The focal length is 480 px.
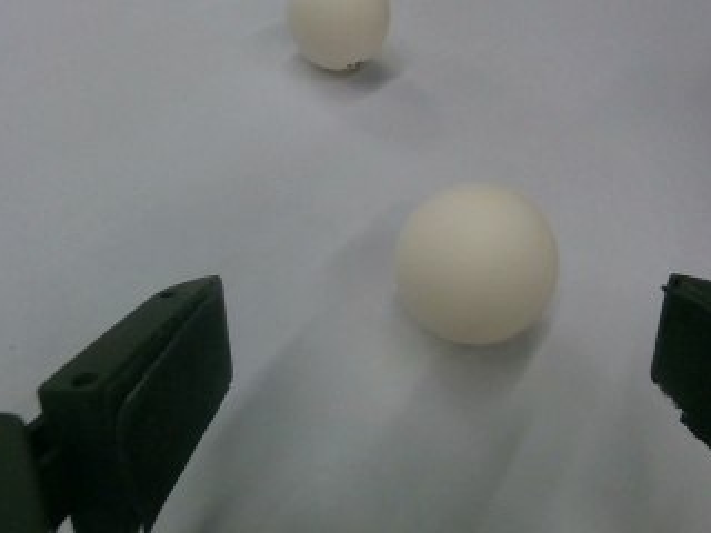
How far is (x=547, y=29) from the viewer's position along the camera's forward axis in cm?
23.9

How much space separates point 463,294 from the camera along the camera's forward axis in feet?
0.347

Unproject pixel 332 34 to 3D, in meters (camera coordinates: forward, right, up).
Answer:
(0.175, -0.008, 0.084)

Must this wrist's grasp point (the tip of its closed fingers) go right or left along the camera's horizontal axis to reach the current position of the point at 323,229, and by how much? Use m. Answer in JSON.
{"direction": "left", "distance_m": 0.028}

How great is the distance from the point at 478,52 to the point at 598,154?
0.077m

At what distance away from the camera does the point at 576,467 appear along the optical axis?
111mm

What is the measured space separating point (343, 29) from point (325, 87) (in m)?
0.025

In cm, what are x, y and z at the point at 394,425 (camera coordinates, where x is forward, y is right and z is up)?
(11.5, 0.9, -3.8)

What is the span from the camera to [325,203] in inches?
6.13

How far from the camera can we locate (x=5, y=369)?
118mm

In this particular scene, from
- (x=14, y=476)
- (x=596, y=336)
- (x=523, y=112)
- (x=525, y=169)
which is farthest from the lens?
(x=523, y=112)

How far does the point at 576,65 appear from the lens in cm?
22.1

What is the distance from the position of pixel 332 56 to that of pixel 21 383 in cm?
14.3

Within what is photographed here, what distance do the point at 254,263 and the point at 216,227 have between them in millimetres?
18

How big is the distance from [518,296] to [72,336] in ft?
0.355

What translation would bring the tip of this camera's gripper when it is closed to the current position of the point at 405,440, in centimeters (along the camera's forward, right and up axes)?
(0.0, -0.6, -3.4)

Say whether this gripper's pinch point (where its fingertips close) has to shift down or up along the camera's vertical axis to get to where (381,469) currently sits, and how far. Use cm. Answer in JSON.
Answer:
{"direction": "down", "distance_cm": 3.9}

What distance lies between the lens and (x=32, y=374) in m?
0.117

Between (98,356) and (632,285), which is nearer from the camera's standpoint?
(98,356)

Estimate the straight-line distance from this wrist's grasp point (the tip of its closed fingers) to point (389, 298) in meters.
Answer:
0.025

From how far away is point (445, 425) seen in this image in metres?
0.116

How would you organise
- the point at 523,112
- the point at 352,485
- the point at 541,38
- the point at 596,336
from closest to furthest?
the point at 352,485, the point at 596,336, the point at 523,112, the point at 541,38

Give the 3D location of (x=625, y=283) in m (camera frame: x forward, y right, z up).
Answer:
(0.145, 0.085, -0.005)

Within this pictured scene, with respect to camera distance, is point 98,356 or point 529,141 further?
point 529,141

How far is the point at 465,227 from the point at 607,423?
6.5 centimetres

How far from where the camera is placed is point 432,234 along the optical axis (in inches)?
4.23
